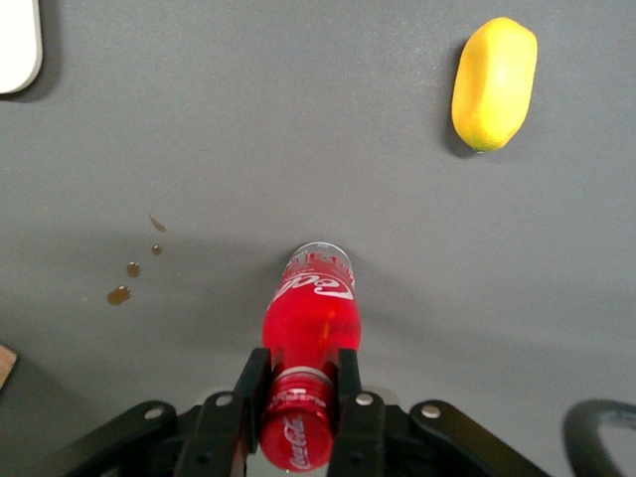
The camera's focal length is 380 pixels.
Distance of pixel 151,154 from camera < 40 cm?
a: Yes
b: No
=> a
Distance of pixel 30,423 from camera < 60 cm?
a: No
b: Yes
=> b
Distance of pixel 174,440 from camera < 10 cm?
a: No
b: Yes
=> b
Distance of pixel 561,318 from camera < 70 cm?
a: Yes
b: No
=> a
Distance of pixel 294,410 from camera < 9 cm?
a: Yes
b: No
=> b
Distance of pixel 244,28 from camera < 15 cm?
a: Yes
b: No
=> b
